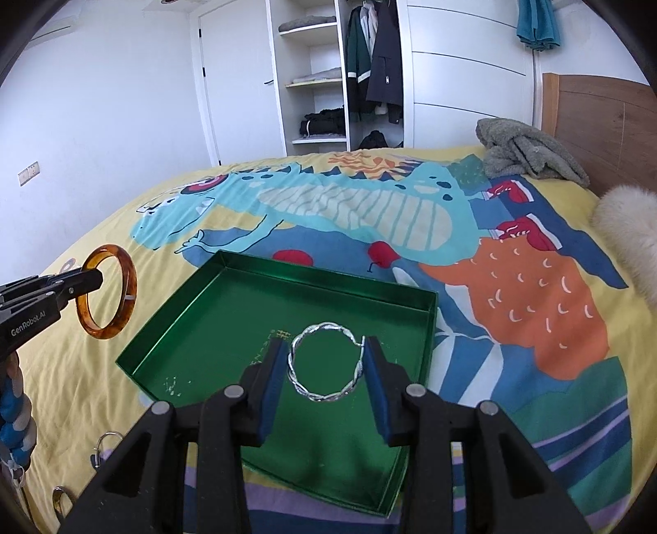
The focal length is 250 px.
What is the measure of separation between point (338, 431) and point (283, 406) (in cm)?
5.4

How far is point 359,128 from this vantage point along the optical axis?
1363 millimetres

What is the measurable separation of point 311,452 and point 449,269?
0.27m

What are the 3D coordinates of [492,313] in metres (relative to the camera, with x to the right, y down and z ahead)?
(0.185, 0.041, 0.232)

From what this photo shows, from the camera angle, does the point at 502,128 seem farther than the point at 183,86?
No

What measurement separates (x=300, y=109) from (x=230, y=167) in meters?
0.80

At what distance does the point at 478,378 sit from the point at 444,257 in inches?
7.66

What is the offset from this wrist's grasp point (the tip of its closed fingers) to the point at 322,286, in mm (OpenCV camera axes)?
(-4, -24, 176)

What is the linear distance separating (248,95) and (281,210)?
191.2cm

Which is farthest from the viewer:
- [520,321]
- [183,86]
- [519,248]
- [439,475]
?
[183,86]

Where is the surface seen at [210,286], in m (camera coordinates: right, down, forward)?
(-0.162, 0.015, 0.330)

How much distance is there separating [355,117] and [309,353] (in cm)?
144.0

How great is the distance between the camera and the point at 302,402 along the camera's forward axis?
0.20 meters

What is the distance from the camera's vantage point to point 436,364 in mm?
199

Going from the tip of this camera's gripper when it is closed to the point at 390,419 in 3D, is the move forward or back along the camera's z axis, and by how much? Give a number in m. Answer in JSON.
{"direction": "back", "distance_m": 0.063}

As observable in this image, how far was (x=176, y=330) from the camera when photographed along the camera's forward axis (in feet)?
0.89

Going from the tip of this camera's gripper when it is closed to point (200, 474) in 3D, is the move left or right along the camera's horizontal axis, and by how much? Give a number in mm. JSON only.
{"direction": "left", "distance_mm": 31}

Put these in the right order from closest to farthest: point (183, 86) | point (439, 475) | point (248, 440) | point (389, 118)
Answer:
point (439, 475)
point (248, 440)
point (389, 118)
point (183, 86)

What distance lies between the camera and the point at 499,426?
0.05 meters

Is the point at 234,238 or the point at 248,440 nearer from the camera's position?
the point at 248,440

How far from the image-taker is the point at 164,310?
0.869 ft

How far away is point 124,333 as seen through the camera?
270mm

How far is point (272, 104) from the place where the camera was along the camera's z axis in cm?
168.2

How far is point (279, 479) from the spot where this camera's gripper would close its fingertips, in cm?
12.0

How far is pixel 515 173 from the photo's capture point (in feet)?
1.46

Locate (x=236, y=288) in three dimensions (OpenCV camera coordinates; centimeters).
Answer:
(-11.9, 1.6, 32.4)

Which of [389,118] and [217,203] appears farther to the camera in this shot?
[389,118]
